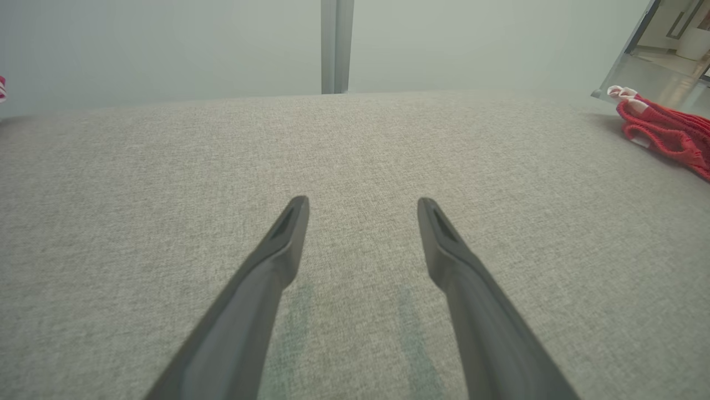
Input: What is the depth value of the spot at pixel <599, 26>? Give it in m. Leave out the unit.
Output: 0.800
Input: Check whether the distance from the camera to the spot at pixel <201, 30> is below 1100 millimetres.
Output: Yes.
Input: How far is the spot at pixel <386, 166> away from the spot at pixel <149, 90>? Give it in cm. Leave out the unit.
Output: 57.1
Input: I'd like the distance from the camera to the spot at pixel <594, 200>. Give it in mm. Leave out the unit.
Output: 204
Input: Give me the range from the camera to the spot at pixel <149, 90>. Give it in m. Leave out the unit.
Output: 0.529
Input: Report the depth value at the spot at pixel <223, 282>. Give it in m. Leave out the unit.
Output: 0.127
